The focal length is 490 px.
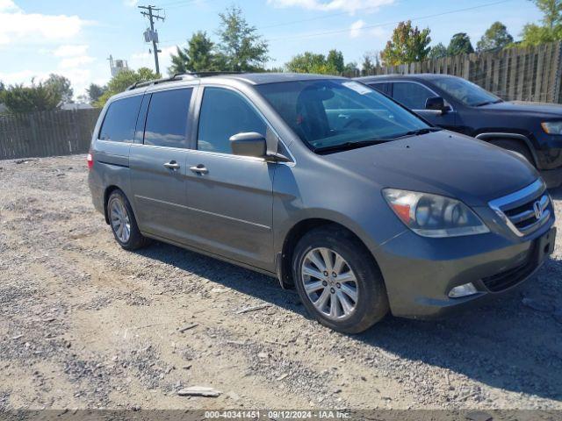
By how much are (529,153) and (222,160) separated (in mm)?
4778

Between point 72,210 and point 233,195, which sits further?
point 72,210

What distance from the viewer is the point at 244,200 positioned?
158 inches

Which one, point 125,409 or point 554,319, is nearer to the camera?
point 125,409

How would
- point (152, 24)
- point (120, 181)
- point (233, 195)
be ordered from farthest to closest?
point (152, 24) → point (120, 181) → point (233, 195)

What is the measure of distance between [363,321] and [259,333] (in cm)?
85

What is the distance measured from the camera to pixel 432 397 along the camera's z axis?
288 centimetres

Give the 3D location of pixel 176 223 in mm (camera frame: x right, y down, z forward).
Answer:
(-1055, 128, 4891)

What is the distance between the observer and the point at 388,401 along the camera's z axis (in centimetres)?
288

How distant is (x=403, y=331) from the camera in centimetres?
364

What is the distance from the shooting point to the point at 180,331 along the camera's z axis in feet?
12.8

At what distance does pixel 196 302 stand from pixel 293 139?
5.79 feet

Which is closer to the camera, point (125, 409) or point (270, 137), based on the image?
point (125, 409)

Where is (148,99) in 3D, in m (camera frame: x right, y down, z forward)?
(-1.46, -1.23, 5.38)

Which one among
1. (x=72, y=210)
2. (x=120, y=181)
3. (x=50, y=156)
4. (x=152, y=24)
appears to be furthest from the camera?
(x=152, y=24)

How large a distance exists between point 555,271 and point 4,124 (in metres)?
21.0

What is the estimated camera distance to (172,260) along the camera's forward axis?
222 inches

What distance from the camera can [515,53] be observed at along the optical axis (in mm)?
12070

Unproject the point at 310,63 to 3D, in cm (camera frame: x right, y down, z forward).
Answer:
(433, -2167, 7169)

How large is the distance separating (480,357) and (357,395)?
912 millimetres

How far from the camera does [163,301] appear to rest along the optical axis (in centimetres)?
452

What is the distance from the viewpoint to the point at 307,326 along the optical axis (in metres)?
3.81

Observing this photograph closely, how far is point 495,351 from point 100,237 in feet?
17.6
